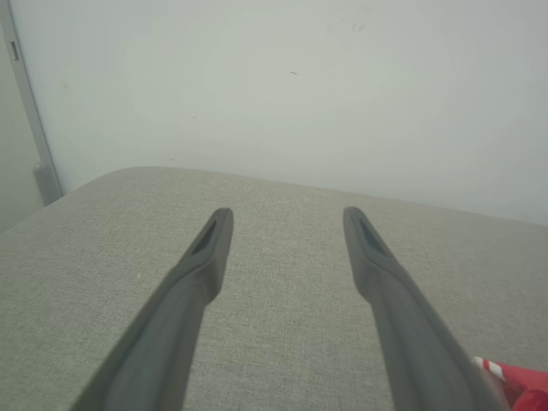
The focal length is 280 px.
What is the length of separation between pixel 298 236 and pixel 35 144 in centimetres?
76.8

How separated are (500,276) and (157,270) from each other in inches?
14.53

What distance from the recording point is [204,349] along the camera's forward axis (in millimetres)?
216

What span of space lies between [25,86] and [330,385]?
0.89 meters

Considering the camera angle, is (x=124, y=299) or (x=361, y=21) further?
(x=361, y=21)

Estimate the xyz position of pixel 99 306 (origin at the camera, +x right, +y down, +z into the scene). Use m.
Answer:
(-0.147, 0.085, 0.248)

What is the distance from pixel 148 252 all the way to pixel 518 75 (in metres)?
0.68

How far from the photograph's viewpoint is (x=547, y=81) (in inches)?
18.08

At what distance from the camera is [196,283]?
0.08m

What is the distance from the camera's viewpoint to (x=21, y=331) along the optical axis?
0.23 meters

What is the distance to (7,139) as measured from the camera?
66.6 centimetres

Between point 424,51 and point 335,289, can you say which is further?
point 424,51

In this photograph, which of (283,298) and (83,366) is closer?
(83,366)

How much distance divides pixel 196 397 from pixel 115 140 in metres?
0.69

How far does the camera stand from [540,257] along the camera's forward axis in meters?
0.33

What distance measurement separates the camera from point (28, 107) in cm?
69.2

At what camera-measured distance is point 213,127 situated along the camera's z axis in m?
0.64

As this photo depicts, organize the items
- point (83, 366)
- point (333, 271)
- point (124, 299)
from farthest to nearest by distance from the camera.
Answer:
point (333, 271) → point (124, 299) → point (83, 366)

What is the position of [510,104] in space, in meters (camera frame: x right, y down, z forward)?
(0.459, -0.196, 0.492)

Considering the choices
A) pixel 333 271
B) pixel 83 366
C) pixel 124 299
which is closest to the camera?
pixel 83 366

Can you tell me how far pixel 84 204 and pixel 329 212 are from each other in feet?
1.09

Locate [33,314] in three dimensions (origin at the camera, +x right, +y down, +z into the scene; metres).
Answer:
(-0.196, 0.089, 0.239)

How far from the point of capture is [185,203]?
0.39 metres
